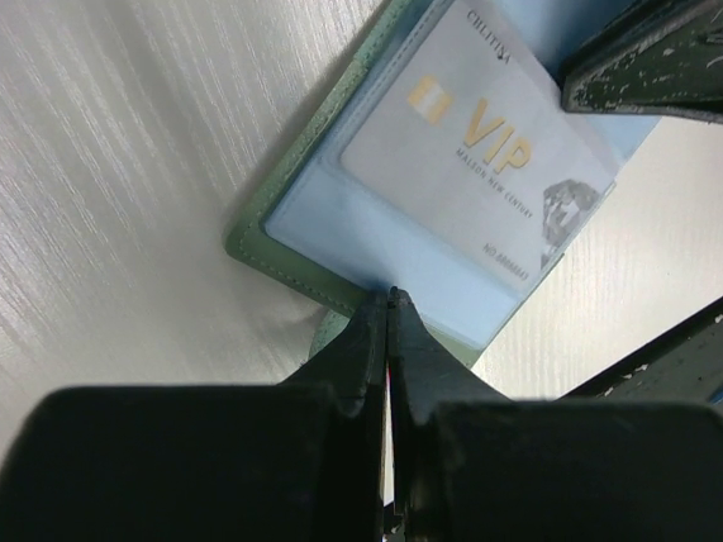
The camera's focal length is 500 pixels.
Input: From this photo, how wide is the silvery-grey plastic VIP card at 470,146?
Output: The width across the silvery-grey plastic VIP card at 470,146 works out to 5.5 cm.
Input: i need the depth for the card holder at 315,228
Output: In camera coordinates, the card holder at 315,228 has a depth of 13.3 cm.
